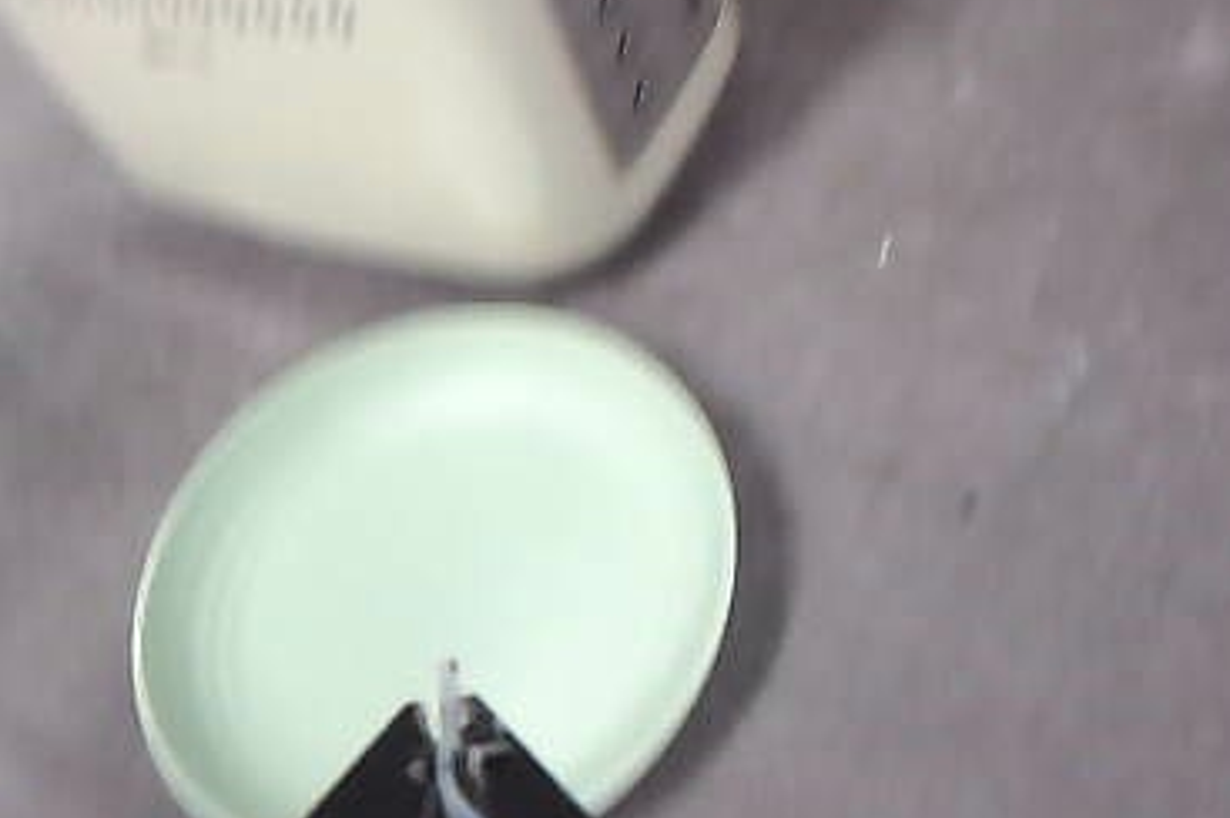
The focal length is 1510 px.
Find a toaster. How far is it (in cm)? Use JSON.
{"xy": [430, 38], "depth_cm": 42.8}
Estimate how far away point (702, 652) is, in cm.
42.0
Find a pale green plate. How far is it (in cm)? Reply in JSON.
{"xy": [480, 487], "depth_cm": 50.2}
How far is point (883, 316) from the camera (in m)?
0.488
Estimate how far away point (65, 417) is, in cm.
59.4
